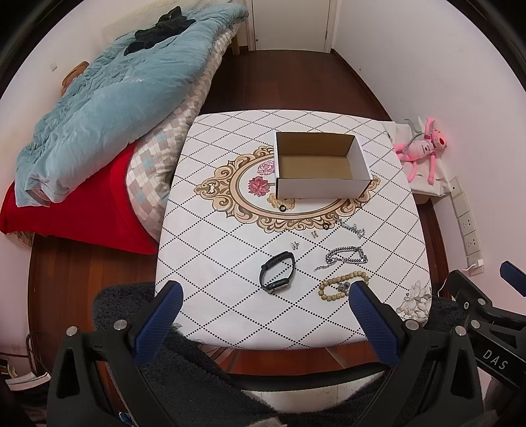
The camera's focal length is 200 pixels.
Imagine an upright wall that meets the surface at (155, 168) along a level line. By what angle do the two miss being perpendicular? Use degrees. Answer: about 51°
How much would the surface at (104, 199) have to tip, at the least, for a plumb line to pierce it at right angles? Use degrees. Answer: about 63°
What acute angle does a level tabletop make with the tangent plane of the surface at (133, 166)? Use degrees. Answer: about 25°
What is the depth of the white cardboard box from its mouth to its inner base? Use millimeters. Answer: about 66 mm
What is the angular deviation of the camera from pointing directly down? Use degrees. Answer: about 25°
